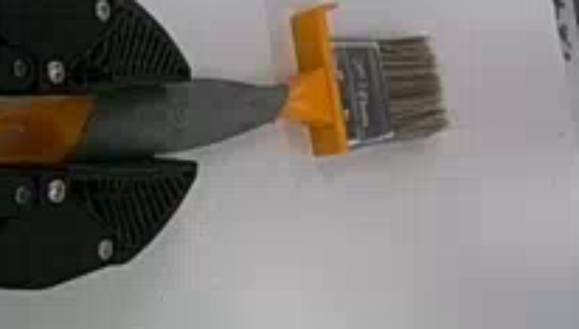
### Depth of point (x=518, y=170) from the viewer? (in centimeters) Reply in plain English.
It's 40.1 cm away.

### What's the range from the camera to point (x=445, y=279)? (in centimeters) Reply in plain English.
Approximately 32.9 cm.

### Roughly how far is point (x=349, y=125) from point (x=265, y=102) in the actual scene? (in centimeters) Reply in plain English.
Just about 5.0 cm.

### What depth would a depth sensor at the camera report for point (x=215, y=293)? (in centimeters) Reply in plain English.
It's about 22.9 cm away.

